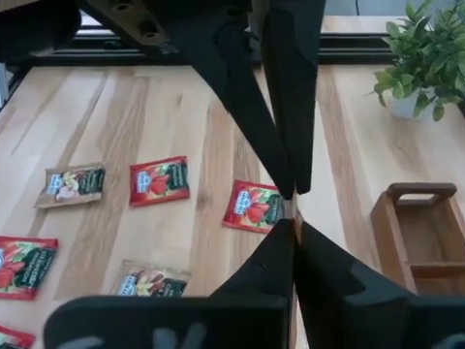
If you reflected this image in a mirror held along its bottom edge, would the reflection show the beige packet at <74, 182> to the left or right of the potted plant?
Left
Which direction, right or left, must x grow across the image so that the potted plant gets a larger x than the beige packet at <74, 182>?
Right
